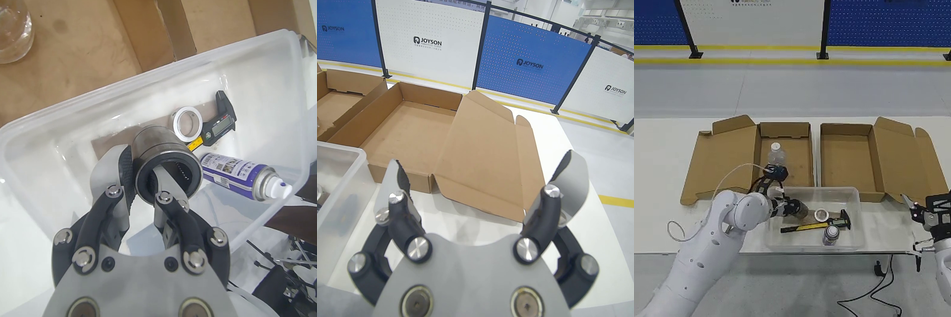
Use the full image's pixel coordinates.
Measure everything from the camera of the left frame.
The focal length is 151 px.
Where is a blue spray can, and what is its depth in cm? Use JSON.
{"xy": [239, 174], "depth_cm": 17.5}
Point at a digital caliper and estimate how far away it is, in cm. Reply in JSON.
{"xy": [219, 124], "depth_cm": 22.8}
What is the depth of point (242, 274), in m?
1.423
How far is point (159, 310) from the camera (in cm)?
4.6
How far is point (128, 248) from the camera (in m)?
0.214
